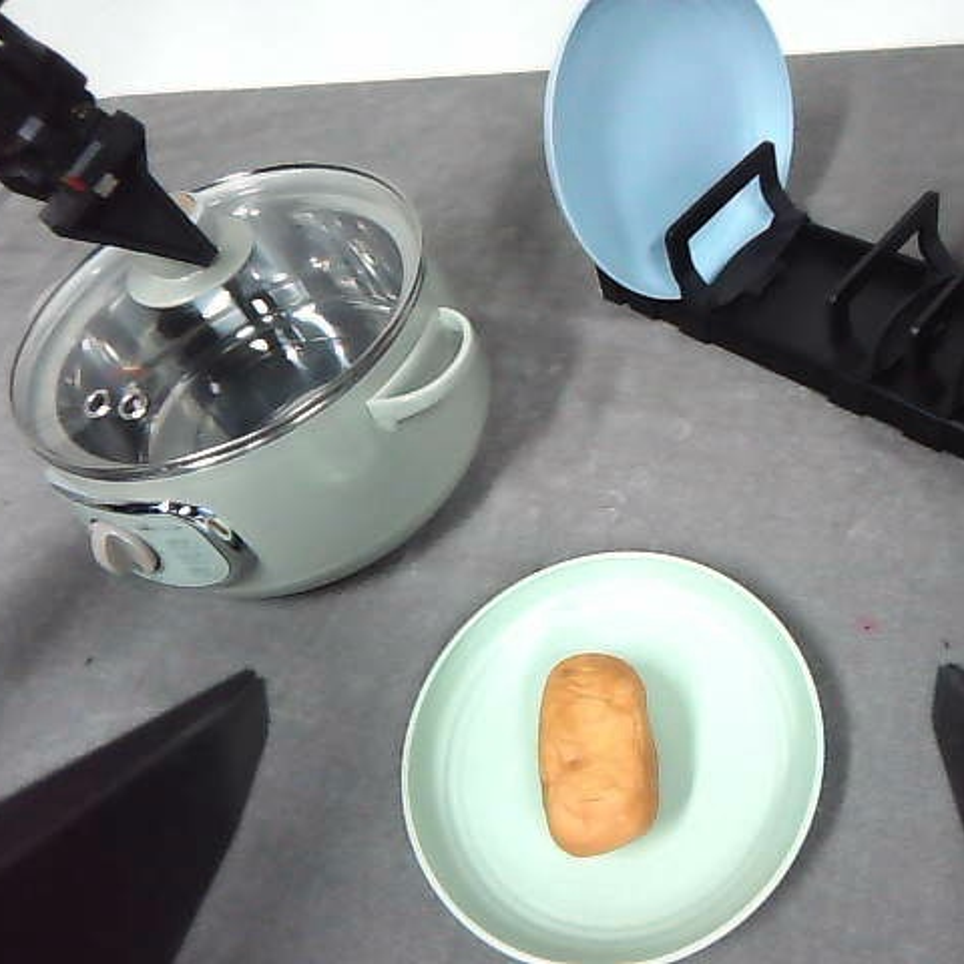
Bucketing x into two bins where bin 0 is the right half, which does the part of the green plate @ (x=736, y=717) fall in, column 0 or column 1?
A) column 0
B) column 1

A

Suppose the blue plate @ (x=665, y=89) gets bumped rightward in the photo. Does that move it toward the centre?
A) yes
B) no

B

From which side should air be blown at the green plate @ (x=736, y=717) to move it away from the photo's middle, right or left?
A) right
B) left

B

